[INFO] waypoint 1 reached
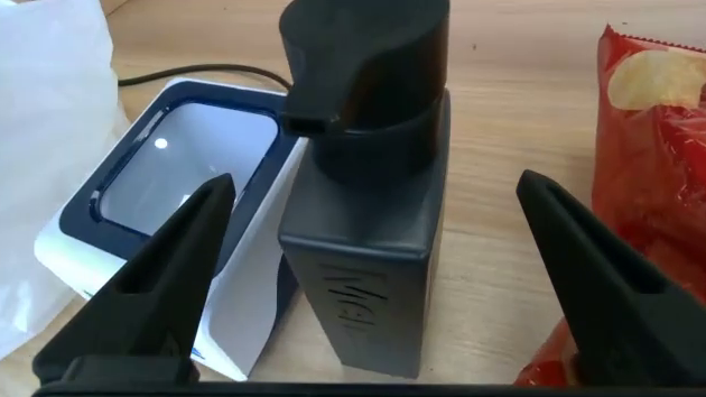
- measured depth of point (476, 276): 205 millimetres.
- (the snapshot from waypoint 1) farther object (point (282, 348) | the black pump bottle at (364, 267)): Point (282, 348).
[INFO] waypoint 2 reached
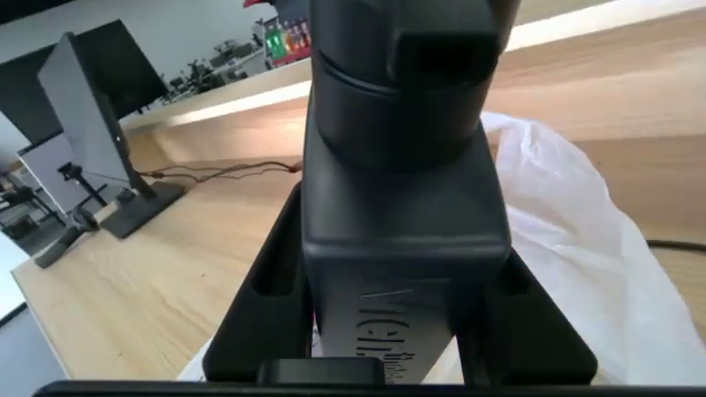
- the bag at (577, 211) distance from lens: 237 millimetres.
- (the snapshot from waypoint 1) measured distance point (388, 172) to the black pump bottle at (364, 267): 25 millimetres.
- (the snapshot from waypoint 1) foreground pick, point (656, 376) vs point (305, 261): Point (656, 376).
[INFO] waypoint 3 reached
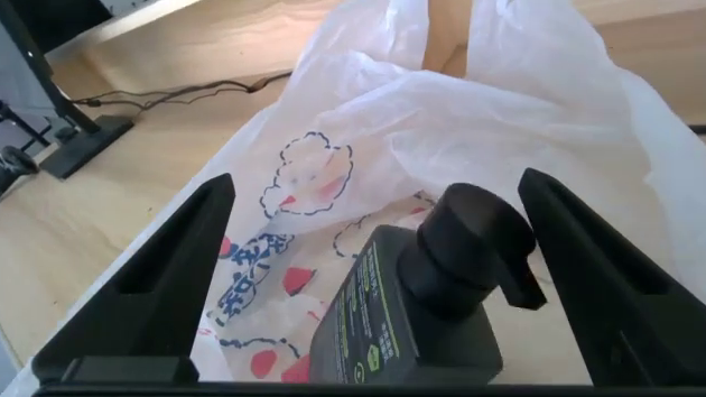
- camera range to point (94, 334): 65 millimetres.
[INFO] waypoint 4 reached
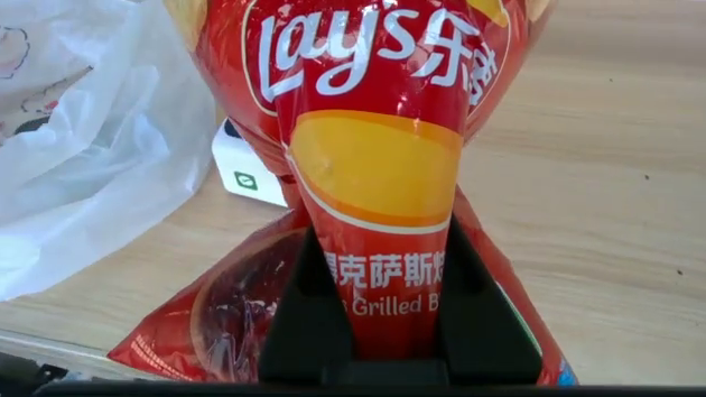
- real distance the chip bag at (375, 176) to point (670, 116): 455 millimetres.
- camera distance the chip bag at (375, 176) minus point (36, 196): -149 millimetres.
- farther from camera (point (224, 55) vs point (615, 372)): Point (615, 372).
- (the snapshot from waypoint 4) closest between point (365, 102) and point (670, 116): Point (365, 102).
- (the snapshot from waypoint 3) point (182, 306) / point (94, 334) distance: 19 millimetres.
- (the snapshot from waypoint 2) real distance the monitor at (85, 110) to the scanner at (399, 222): 877 millimetres.
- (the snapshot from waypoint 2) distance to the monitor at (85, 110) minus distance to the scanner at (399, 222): 664 millimetres.
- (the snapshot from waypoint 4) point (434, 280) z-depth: 71 millimetres.
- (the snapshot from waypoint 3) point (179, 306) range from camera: 81 millimetres.
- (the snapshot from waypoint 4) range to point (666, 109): 381 millimetres.
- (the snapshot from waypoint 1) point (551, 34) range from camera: 350 millimetres.
